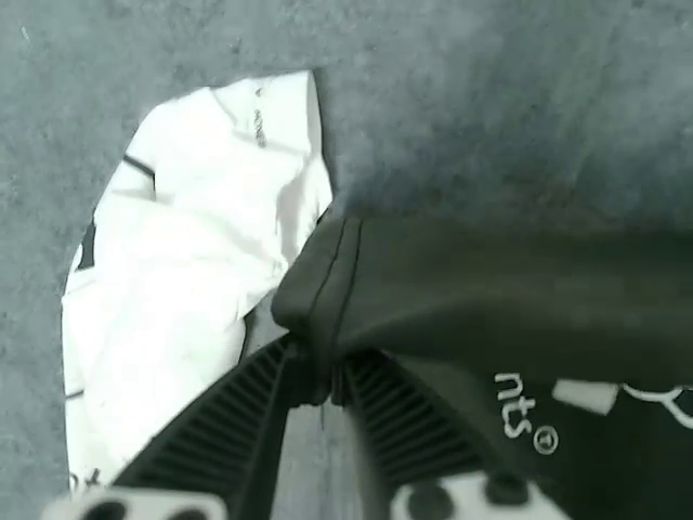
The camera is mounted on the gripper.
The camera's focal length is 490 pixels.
**Estimate depth: the spot at (592,62). Reply in plain English.**
That's 240 mm.

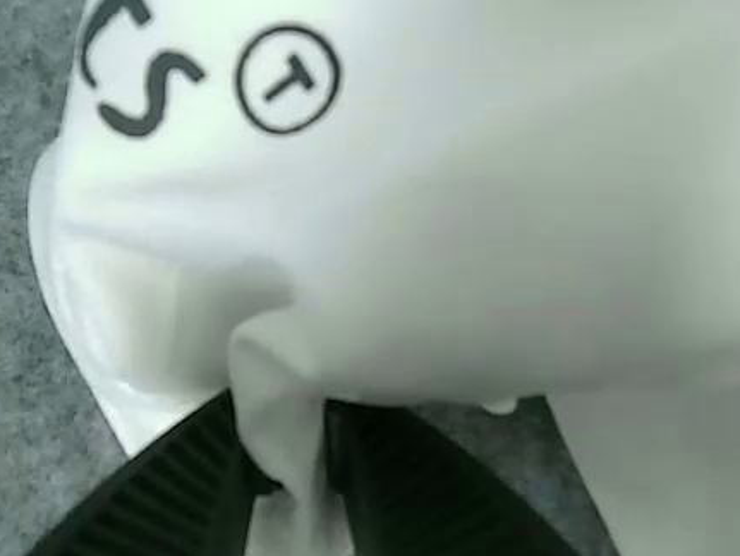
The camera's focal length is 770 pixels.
**Estimate depth: the spot at (112,350). Reply in plain English.**
That's 141 mm.

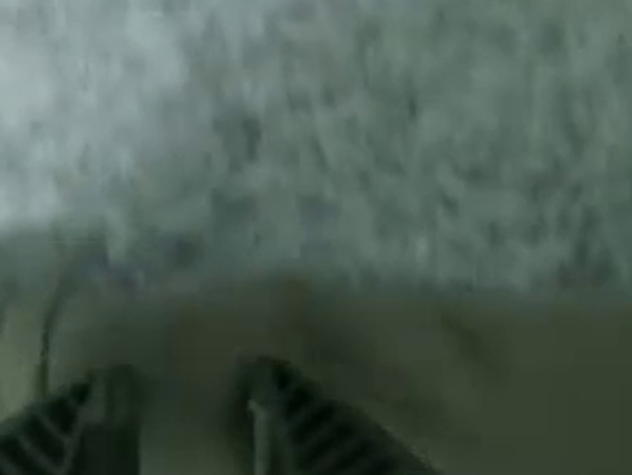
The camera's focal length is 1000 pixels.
**Estimate depth: the spot at (67,111). Reply in plain English.**
That's 139 mm.

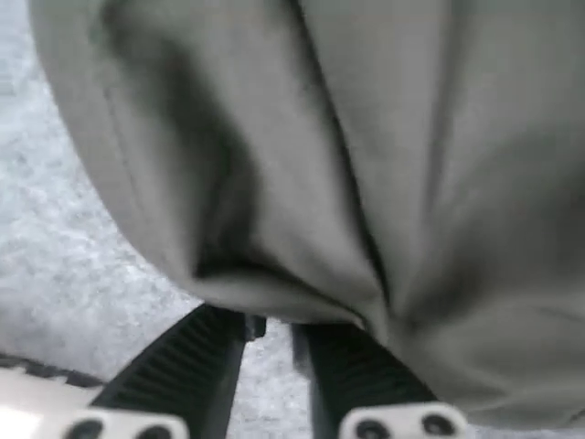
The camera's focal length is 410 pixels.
**Estimate depth: the spot at (301,407). Reply in plain English.**
That's 138 mm.

